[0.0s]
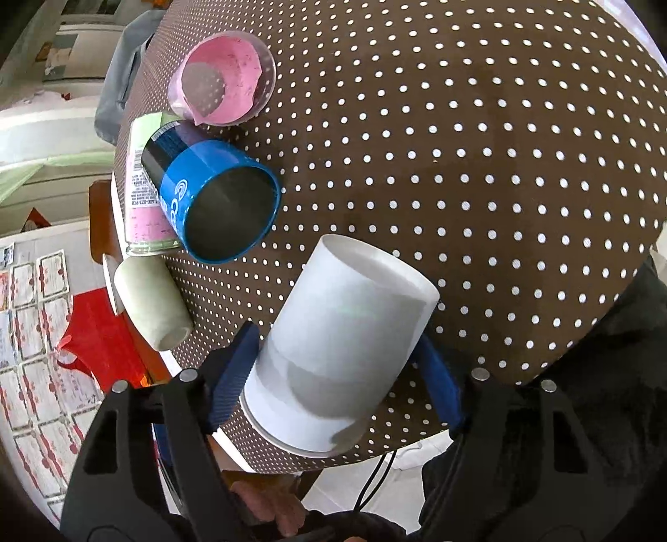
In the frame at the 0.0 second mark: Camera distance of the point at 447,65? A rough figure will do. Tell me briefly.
That's 8cm.
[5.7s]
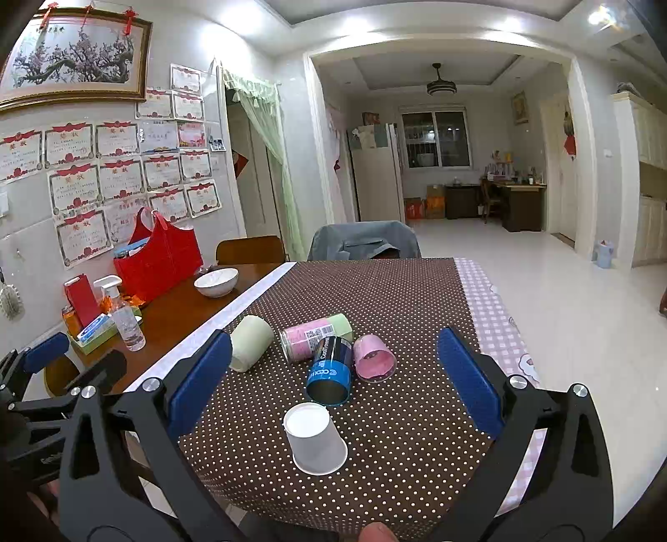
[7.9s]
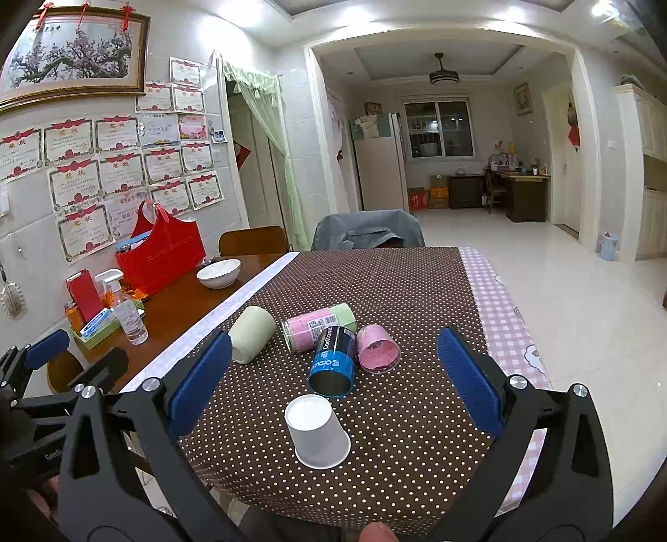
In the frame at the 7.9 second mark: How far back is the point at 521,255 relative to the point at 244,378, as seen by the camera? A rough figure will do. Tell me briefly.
182cm, approximately.
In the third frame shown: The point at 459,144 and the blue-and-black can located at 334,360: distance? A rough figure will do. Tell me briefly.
Straight line: 525cm.
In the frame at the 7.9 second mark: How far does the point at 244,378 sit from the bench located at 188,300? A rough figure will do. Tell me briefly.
I'd say 47cm.
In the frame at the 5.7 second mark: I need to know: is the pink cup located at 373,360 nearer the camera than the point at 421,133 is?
yes
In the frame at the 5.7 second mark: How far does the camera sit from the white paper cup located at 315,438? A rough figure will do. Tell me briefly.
Its depth is about 22cm.
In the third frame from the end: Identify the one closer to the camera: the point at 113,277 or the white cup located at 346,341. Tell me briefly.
Pretty sure it's the white cup located at 346,341.
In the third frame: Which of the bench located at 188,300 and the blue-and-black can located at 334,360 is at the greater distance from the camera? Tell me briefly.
That's the bench.
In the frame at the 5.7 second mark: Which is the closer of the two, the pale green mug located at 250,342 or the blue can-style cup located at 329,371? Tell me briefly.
The nearer one is the blue can-style cup.
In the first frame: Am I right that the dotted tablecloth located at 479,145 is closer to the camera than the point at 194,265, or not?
yes
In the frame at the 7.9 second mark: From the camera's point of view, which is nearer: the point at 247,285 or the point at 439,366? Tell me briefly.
The point at 439,366, by the look of it.
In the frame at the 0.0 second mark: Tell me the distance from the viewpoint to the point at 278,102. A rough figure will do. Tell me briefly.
Around 13cm.
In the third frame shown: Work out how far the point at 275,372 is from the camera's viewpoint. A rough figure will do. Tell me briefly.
The camera is 42cm from the point at 275,372.
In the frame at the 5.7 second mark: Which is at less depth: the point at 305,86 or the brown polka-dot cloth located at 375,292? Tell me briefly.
the brown polka-dot cloth located at 375,292
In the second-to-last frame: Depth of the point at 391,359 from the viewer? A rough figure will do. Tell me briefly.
It's 39cm away.
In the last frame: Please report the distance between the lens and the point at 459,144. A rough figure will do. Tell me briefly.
I'd say 430cm.
